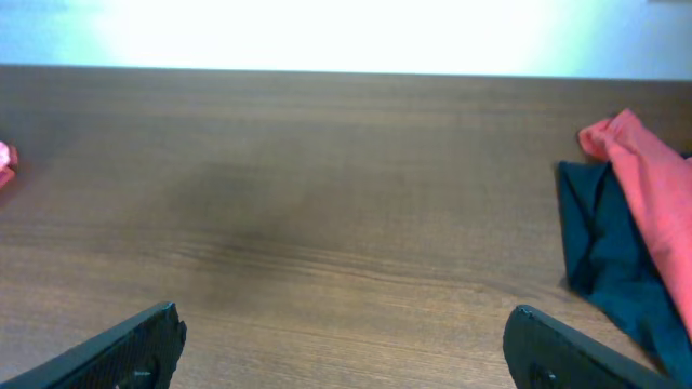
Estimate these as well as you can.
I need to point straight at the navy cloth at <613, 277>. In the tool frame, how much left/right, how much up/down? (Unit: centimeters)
28.3 centimeters right, 16.1 centimeters down
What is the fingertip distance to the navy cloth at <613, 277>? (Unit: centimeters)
~39.6 centimeters
